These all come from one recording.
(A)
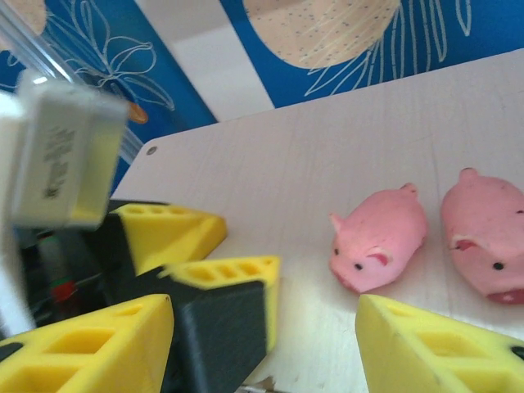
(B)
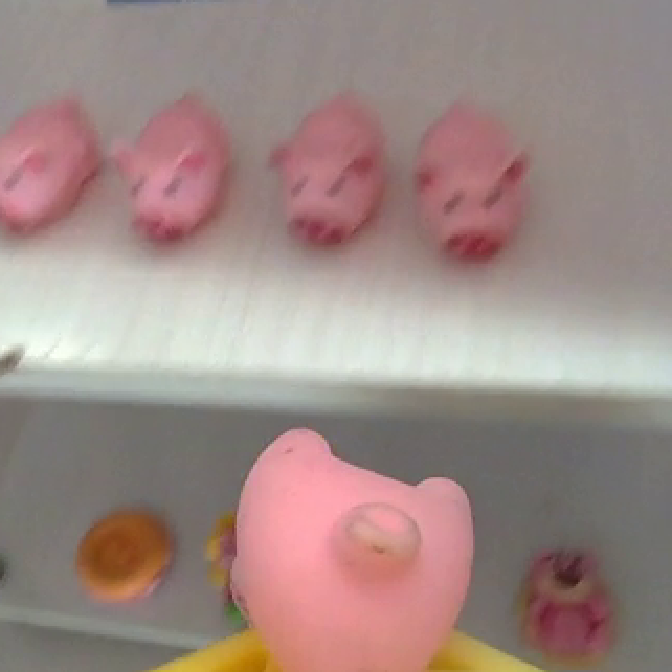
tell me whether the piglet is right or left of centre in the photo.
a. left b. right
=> a
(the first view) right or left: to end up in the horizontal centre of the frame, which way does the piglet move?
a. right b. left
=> b
